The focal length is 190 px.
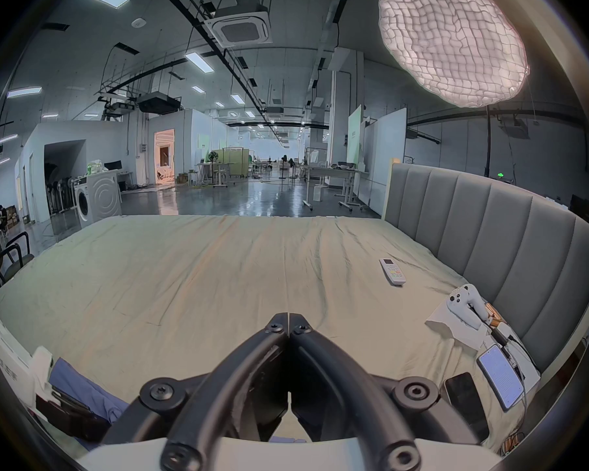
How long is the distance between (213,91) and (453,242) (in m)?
8.36

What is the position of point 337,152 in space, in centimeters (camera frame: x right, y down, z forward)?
(137.0, -263.6, 542.0)

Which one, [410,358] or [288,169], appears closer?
[410,358]

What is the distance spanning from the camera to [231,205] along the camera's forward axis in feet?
11.02

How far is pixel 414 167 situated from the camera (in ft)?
2.45

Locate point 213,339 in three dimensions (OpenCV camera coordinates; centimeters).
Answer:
(-14.7, 18.9, 28.3)

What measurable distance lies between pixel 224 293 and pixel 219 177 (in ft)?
18.27

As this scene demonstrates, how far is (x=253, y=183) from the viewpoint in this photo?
5.84 meters

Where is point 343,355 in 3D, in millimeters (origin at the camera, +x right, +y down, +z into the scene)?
(21, 51, 67)

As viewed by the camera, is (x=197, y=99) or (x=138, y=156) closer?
(x=138, y=156)

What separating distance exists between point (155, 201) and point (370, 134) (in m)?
5.21

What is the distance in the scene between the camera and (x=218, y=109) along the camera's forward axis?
19.988ft

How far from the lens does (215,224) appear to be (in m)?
0.85

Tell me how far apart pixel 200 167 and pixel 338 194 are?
4.93 meters

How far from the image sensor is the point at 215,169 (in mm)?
5656

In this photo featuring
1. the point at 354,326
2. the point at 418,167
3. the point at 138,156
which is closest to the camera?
the point at 354,326

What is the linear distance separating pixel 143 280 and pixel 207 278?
0.20m

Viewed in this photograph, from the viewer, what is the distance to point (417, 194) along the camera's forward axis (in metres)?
0.73

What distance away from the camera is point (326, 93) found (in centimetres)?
554.0

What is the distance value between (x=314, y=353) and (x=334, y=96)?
6.66 meters

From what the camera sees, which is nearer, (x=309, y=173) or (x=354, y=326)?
(x=354, y=326)

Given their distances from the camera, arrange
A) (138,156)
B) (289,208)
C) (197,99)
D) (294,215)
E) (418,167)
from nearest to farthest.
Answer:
(418,167) < (294,215) < (289,208) < (138,156) < (197,99)

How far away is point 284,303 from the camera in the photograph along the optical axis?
15.53 inches
